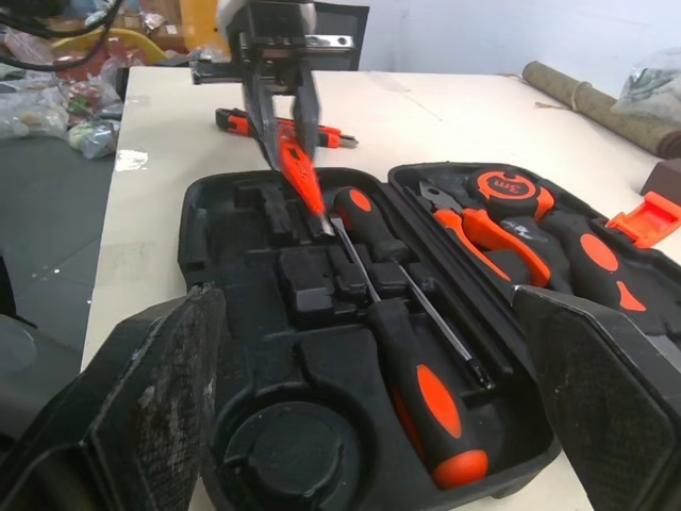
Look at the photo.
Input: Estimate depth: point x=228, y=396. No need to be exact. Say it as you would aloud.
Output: one hundred seventy-two millimetres
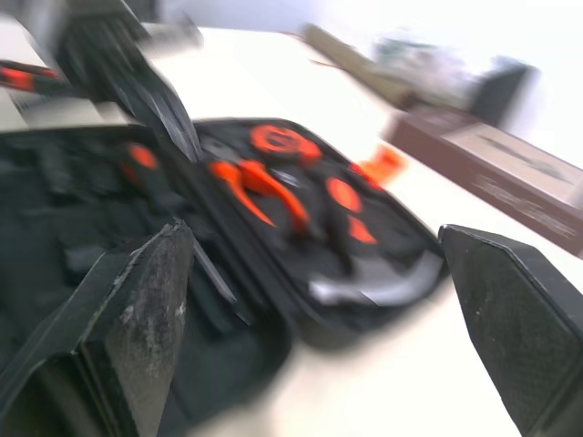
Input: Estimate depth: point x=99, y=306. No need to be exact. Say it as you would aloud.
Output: fifty-nine millimetres
